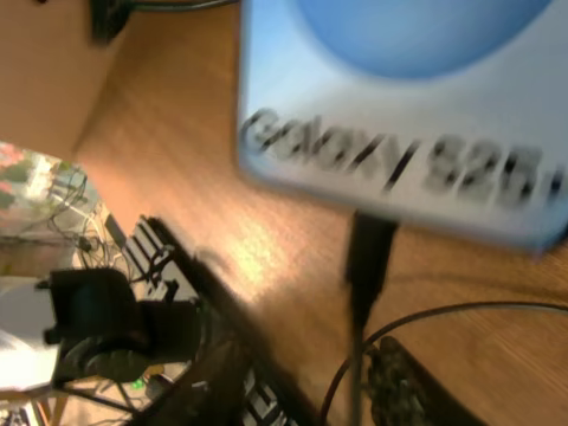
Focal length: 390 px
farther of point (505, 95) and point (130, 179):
point (130, 179)
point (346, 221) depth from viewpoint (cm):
34.8
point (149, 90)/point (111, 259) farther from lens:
point (111, 259)
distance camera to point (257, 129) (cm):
9.2
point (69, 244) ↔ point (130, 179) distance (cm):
224.0
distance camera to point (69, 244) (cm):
254.4
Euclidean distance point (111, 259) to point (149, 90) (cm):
197.4
